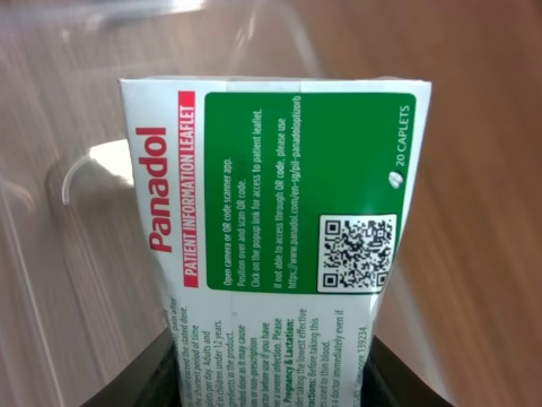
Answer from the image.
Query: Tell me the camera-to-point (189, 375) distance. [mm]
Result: Close to 73 mm.
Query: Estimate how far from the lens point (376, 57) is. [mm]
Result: It's about 285 mm away.
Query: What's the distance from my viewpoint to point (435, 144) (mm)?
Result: That's 288 mm.
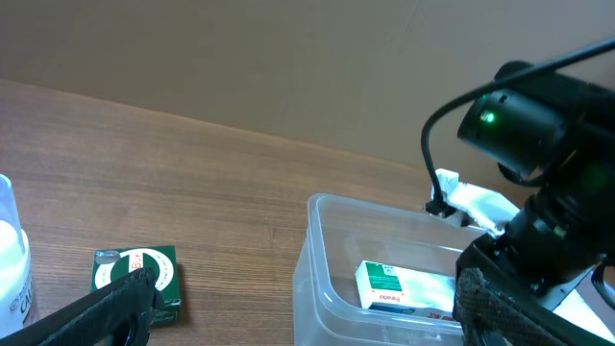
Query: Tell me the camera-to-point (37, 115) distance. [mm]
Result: Close to 439 mm.
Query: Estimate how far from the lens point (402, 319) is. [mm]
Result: It's about 194 mm away.
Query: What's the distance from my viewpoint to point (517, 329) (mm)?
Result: That's 69 mm.
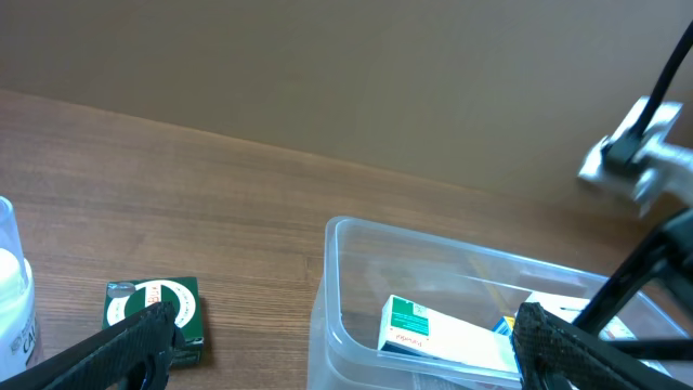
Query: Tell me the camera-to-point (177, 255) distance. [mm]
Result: Close to 332 mm.
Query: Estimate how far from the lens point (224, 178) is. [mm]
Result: It's about 469 mm away.
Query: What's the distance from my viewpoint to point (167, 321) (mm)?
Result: That's 91 mm.
